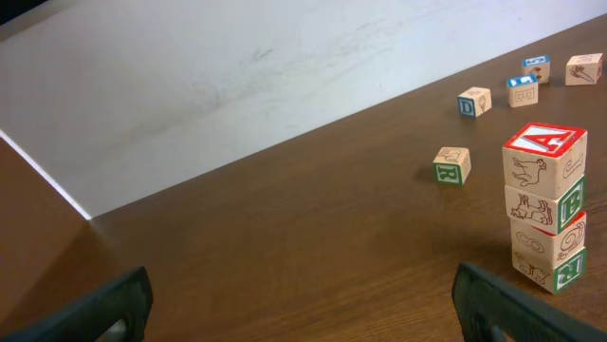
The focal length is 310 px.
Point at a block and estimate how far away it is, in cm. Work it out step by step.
Location: (544, 150)
Edge pixels: (539, 194), (548, 124)
Apparent size = sqrt((548 - 539)**2 + (194 - 124)**2) = 71 px
Real size ~ 4.2 cm
Distance = focal length * real size / apparent size = 310 * 4.2 / 71 = 18.3 cm
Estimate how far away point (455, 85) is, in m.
0.544
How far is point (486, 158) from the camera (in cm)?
35.7
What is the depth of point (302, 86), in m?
0.587
